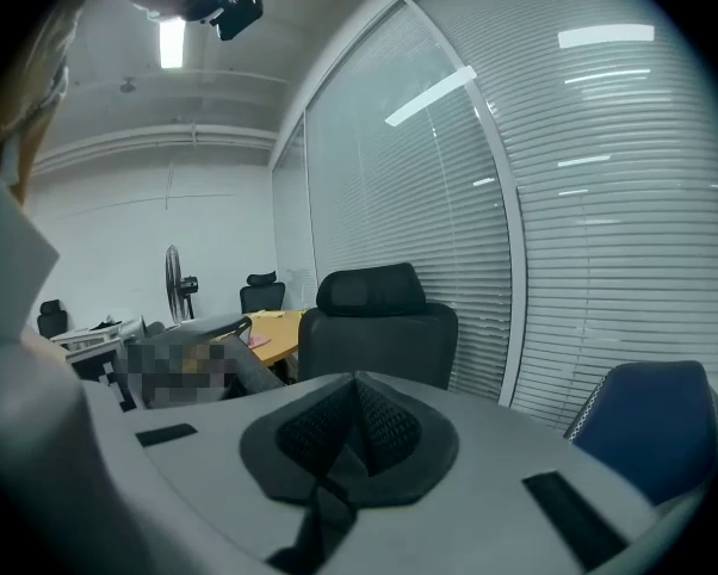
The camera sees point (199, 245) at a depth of 1.677 metres.
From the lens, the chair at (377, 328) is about 0.554 metres away.
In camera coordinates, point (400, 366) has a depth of 0.486 metres.
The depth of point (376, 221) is 0.728 metres.
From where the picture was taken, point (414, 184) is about 0.558 metres away.
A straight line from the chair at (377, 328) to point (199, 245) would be 2.311 metres long.
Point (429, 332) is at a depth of 0.494 metres.
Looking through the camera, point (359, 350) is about 0.546 metres away.
